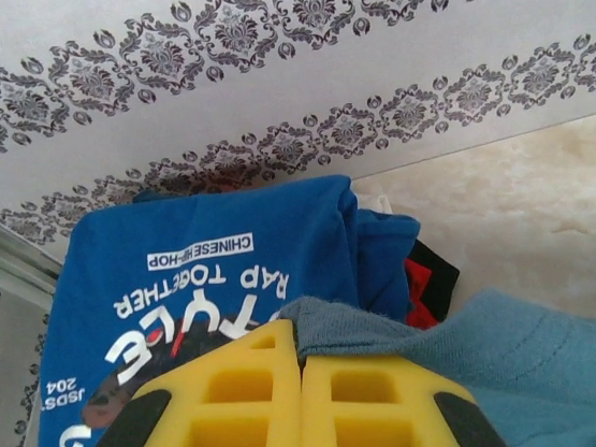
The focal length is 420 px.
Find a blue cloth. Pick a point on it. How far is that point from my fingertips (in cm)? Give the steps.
Where the fingertips would meet: at (302, 346), depth ~ 9.4 cm
Blue cloth: at (166, 277), depth ~ 30.5 cm
Forward = object depth - fingertip depth = 30.5 - 9.4 = 21.1 cm
Right of the fingertips ~ -9.6 cm
Down from the fingertips ~ 2.7 cm
Distance = sqrt(forward**2 + right**2 + down**2) = sqrt(21.1**2 + (-9.6)**2 + 2.7**2) = 23.3 cm
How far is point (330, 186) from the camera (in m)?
0.26
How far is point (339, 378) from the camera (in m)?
0.07
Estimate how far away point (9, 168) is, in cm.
38.4
